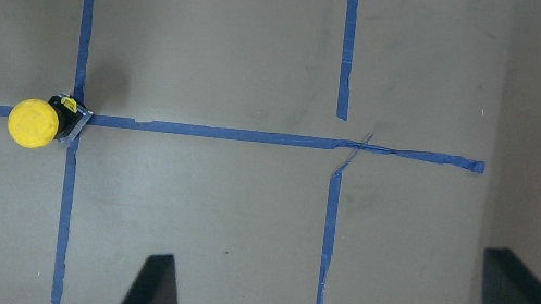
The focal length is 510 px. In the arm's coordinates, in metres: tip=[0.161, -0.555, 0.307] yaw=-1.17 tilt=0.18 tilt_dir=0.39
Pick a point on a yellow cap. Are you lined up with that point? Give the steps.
Yellow cap: pixel (33, 120)
Going straight down, the gripper lands at: (303, 166)
Gap right in the image ≈ -0.212 m
Gap up in the image ≈ 0.046 m
Image right, in the arm's axes = (cos(yaw), sin(yaw)) = (cos(-1.17), sin(-1.17)) = (0.390, -0.921)
Image up, in the arm's axes = (-sin(yaw), cos(yaw)) = (0.921, 0.390)
Move = gap right · image right + gap up · image up = -0.212 · (0.390, -0.921) + 0.046 · (0.921, 0.390) = (-0.040, 0.213) m
New position = tip + move = (0.161, -0.555) + (-0.040, 0.213) = (0.121, -0.342) m
Distance to move = √((-0.040)² + 0.213²) = 0.217 m
Lined up (within 0.02 m)? 0.217 ≥ 0.02, so no
